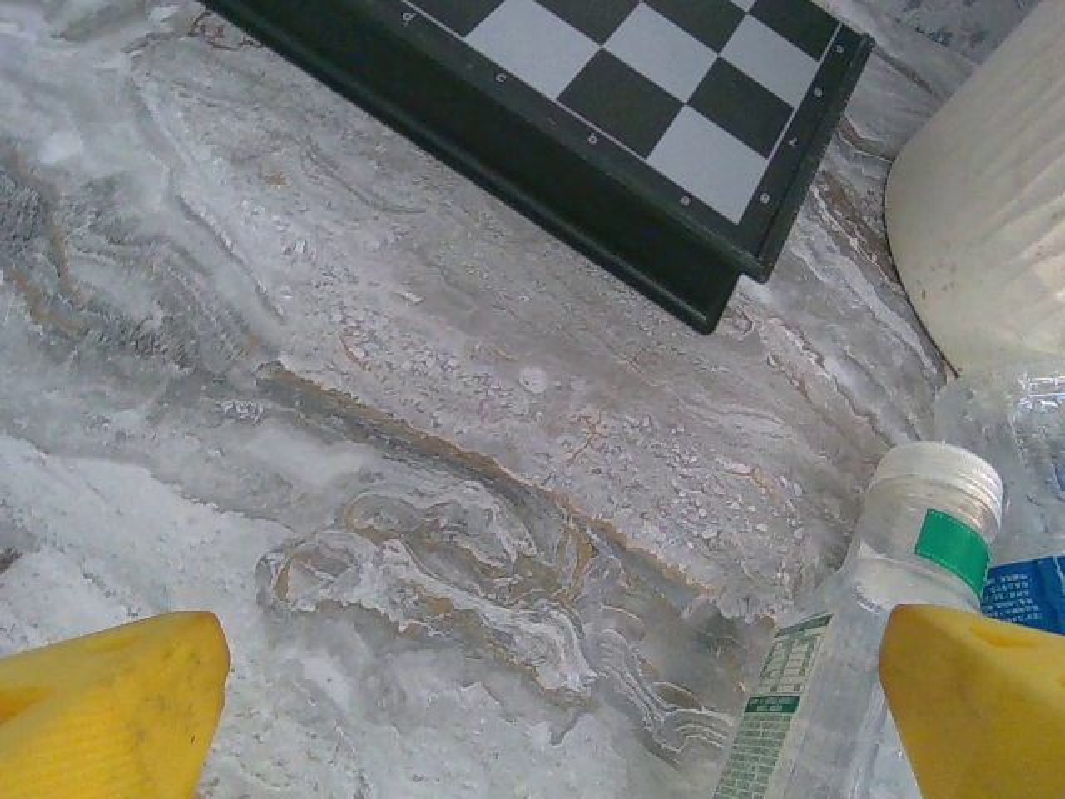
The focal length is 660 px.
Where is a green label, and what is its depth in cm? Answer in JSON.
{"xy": [949, 541], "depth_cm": 20.0}
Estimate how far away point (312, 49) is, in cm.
25.2
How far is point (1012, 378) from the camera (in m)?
0.23
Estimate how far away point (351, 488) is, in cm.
20.1
